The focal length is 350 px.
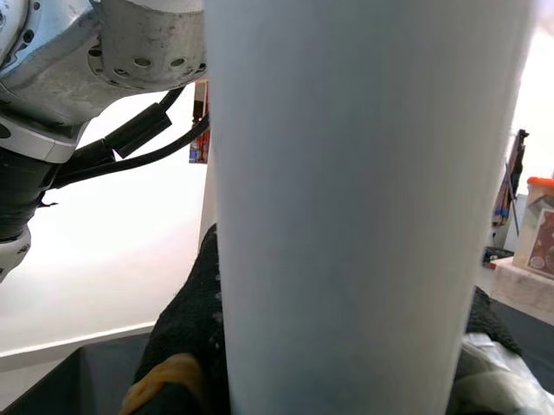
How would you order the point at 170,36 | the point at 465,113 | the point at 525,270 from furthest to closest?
the point at 525,270, the point at 170,36, the point at 465,113

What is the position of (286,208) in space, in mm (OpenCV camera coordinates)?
(1, 1, 51)

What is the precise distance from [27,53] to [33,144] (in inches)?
1.68

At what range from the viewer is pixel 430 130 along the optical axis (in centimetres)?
4.5

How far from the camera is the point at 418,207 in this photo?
49mm

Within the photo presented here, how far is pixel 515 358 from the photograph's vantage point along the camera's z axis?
66 millimetres

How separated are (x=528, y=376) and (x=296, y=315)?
0.149 ft

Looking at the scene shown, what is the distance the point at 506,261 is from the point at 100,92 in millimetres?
1177

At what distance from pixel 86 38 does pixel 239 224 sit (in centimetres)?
11.2

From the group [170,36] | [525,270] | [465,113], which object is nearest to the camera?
[465,113]

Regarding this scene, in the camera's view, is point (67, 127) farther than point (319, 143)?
Yes

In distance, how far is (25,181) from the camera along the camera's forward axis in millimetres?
167

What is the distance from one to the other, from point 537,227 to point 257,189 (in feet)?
3.777

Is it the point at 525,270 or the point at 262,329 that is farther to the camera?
the point at 525,270

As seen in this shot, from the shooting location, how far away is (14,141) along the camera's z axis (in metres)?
0.147

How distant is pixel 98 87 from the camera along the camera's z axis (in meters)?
0.145

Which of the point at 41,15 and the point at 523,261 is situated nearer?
the point at 41,15

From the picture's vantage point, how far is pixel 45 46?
0.125 m

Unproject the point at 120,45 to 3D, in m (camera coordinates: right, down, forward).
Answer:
(-0.055, -0.056, 0.121)

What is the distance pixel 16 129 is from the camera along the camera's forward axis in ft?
0.479

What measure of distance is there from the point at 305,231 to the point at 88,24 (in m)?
0.119

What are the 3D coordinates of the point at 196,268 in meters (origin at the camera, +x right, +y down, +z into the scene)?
(-0.019, 0.015, 0.082)

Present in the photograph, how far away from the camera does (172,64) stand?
0.136 m
